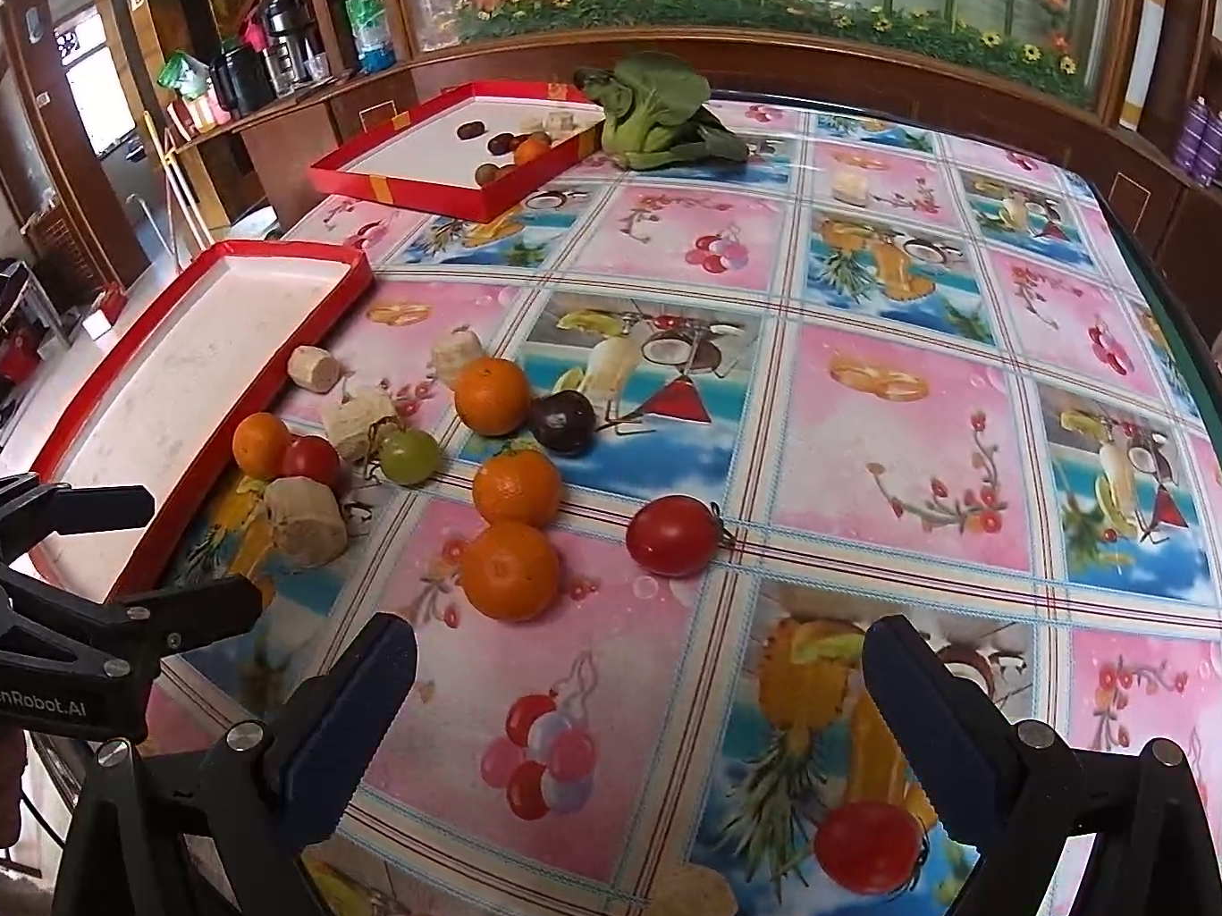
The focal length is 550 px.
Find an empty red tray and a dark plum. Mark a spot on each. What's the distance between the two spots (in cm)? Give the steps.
Empty red tray: at (212, 437), depth ≈ 22.9 cm
Dark plum: at (562, 421), depth ≈ 23.0 cm
Difference across the image ≈ 19.5 cm
Depth difference = 23.0 - 22.9 = 0.1 cm
Distance = sqrt(difference across the image^2 + depth difference^2) = sqrt(19.5^2 + 0.1^2) = 19.5 cm
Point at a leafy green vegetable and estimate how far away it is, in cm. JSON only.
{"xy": [659, 106], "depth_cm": 37.1}
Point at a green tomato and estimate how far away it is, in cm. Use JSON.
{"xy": [408, 457], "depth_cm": 22.6}
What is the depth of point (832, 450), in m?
0.237
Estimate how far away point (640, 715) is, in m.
0.175
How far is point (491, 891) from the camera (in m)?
0.136
